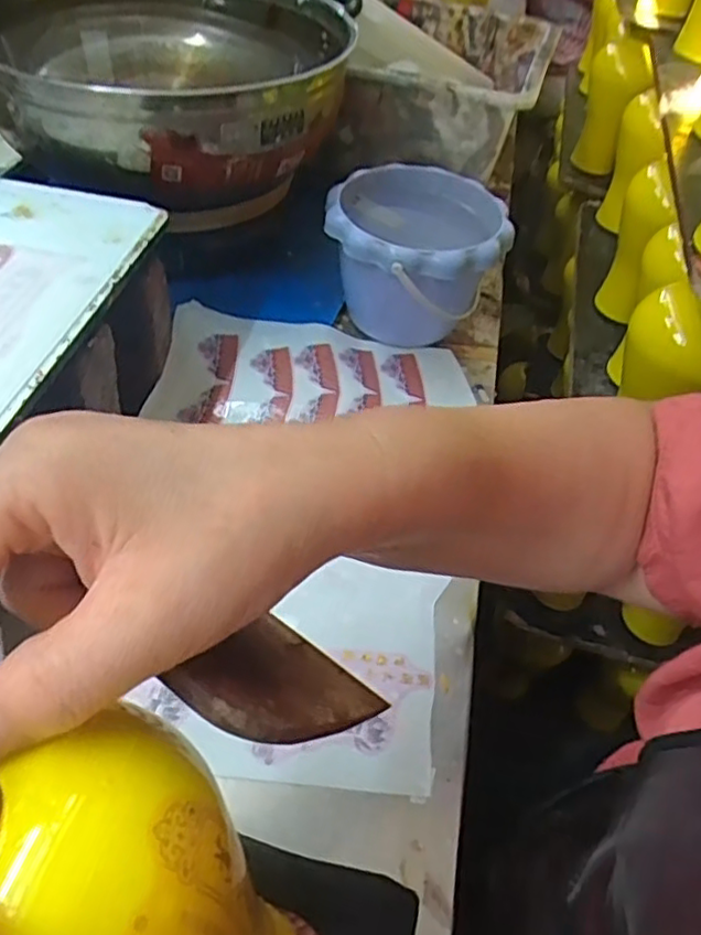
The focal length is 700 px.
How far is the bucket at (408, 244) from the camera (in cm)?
63.2
